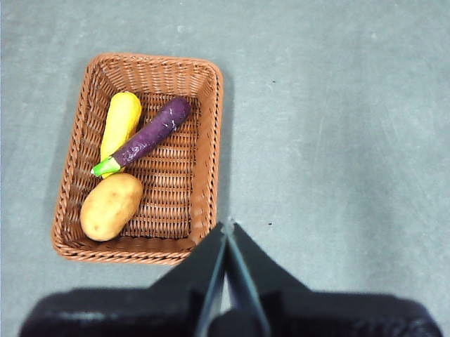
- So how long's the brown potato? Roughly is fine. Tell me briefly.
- Somewhere around 9 cm.
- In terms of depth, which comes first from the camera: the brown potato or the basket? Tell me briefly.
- The brown potato is nearer.
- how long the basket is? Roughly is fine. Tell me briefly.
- Roughly 29 cm at its longest.
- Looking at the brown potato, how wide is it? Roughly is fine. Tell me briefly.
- Approximately 6 cm.
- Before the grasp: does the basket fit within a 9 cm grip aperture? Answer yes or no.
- No.
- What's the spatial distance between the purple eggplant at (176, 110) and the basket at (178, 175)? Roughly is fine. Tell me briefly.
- Estimated: 9 cm.
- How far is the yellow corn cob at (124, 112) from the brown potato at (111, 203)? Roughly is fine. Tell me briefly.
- Around 13 cm.
